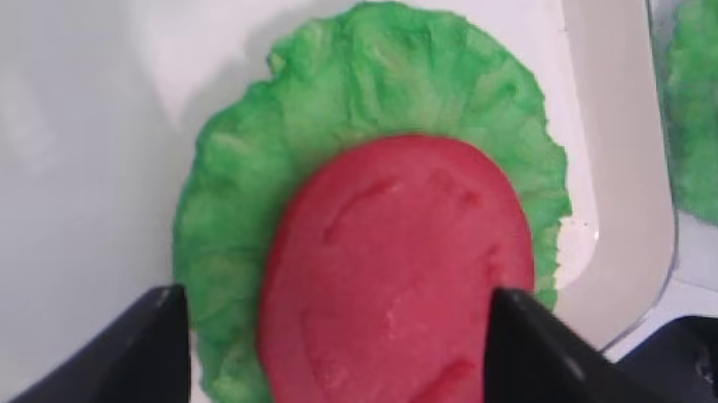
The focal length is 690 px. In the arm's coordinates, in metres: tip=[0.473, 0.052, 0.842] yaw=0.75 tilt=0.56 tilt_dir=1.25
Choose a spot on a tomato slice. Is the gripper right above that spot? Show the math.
Tomato slice: pixel (396, 242)
Going straight down, the gripper lands at: (278, 278)
Error right in the picture ~ 0.027 m
Error up in the picture ~ 0.005 m
Picture right, in the arm's axes = (cos(yaw), sin(yaw)) = (cos(0.75), sin(0.75)) = (0.732, 0.682)
Picture up, in the arm's axes = (-sin(yaw), cos(yaw)) = (-0.682, 0.732)
Move = error right * picture right + error up * picture up = 0.027 * (0.732, 0.682) + 0.005 * (-0.682, 0.732) = (0.016, 0.022) m
Target = tip + move = (0.473, 0.052) + (0.016, 0.022) = (0.489, 0.074) m
Length of the move = sqrt(0.016**2 + 0.022**2) = 0.027 m
Lined up (within 0.02 m)? 0.027 >= 0.02, so no
